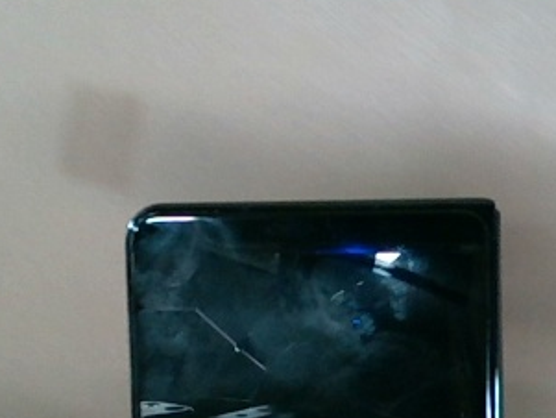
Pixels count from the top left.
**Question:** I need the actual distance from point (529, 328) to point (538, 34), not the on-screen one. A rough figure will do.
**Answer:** 3 inches

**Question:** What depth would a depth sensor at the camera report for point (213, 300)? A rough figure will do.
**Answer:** 5 inches

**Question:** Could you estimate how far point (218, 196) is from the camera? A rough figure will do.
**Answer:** 9 inches

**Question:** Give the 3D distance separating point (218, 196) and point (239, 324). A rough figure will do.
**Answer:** 4 inches

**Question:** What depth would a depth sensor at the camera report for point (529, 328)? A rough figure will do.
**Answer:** 8 inches

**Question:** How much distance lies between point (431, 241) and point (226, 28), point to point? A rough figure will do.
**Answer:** 5 inches

